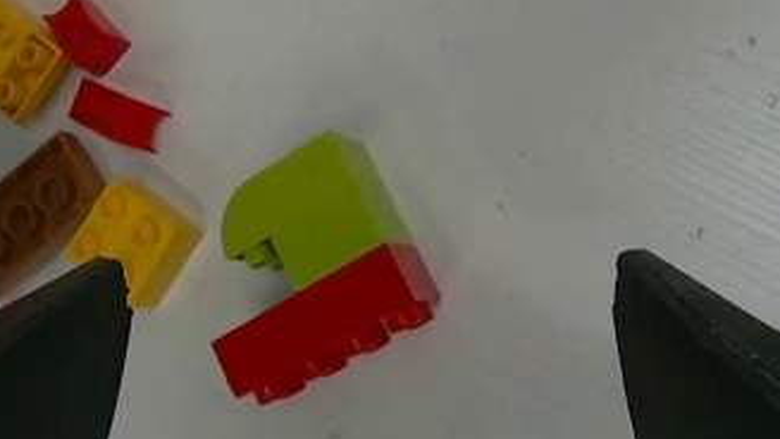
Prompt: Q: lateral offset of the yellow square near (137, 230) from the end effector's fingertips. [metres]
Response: Left 0.082 m

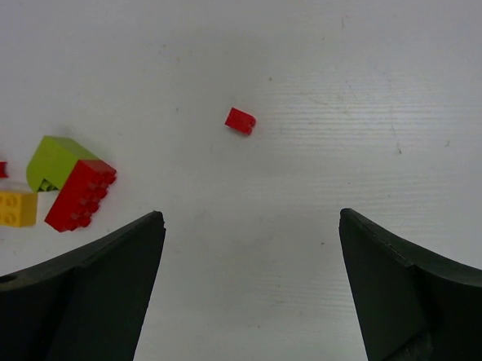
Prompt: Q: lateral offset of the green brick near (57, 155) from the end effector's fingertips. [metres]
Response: Left 0.169 m

